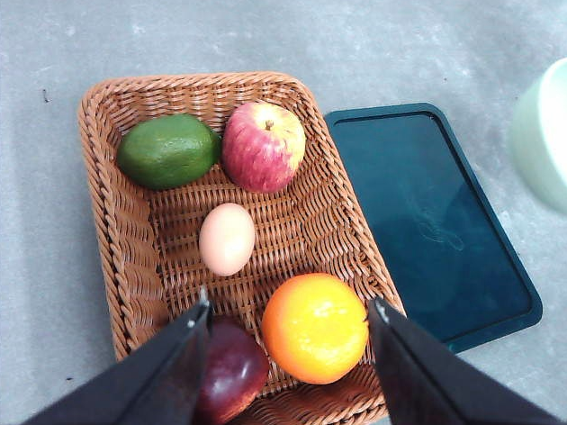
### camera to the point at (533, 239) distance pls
About 17.7in

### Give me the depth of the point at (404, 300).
About 14.9in

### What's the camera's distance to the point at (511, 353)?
About 15.1in

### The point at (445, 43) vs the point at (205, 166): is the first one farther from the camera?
Yes

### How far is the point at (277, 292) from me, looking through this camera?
About 12.0in

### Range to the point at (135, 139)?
About 12.5in

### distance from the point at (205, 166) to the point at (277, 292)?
About 4.9in

